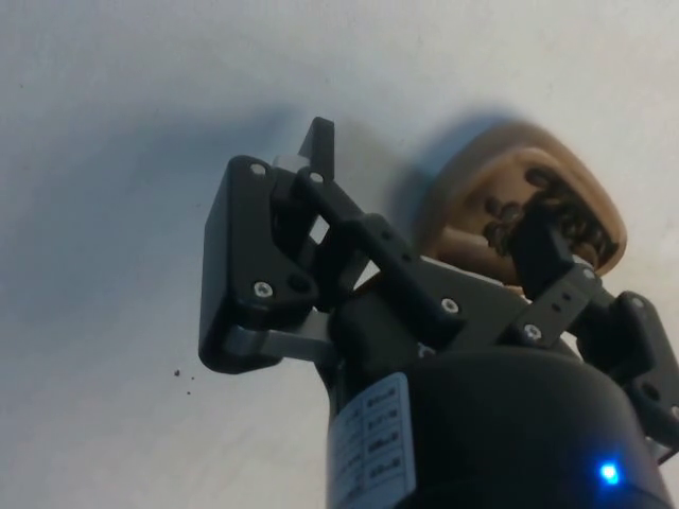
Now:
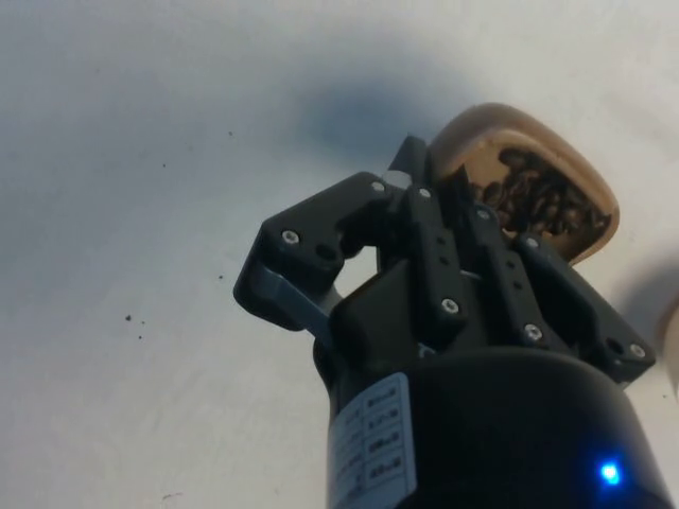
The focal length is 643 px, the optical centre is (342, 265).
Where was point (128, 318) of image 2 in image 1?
[177, 373]
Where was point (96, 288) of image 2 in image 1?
[144, 343]
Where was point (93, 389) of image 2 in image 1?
[137, 442]
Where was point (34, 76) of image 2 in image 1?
[86, 123]
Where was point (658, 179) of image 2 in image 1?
out of view
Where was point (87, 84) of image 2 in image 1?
[145, 132]
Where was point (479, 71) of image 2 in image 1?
[594, 124]
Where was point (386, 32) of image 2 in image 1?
[490, 79]
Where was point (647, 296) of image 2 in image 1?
out of view
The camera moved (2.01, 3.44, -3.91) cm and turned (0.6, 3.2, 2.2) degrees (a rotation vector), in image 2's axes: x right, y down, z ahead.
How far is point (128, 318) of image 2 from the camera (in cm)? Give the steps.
Match in image 1: (177, 373)
Lens distortion: small
With the camera's turn undone = (177, 373) rotated by (-0.6, -3.2, -2.2) degrees = (142, 389)
Shift in y = 389 − 318 = 71 px
Pixels from centre = 389 − 265 = 124 px
Depth = (focal length × move down − pixels from centre × move ahead) ÷ shift = (643 × 3.44 − 124 × (-3.91)) ÷ 71 = (2211.92 − (-484.84)) ÷ 71 = 2696.76 ÷ 71 = 38.0 cm
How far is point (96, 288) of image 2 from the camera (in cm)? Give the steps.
Match in image 1: (144, 343)
Lens distortion: small
With the camera's turn undone = (144, 343) rotated by (-0.6, -3.2, -2.2) degrees = (107, 360)
Shift in y = 360 − 288 = 72 px
Pixels from centre = 360 − 265 = 95 px
Depth = (focal length × move down − pixels from centre × move ahead) ÷ shift = (643 × 3.44 − 95 × (-3.91)) ÷ 72 = (2211.92 − (-371.45)) ÷ 72 = 2583.37 ÷ 72 = 35.9 cm
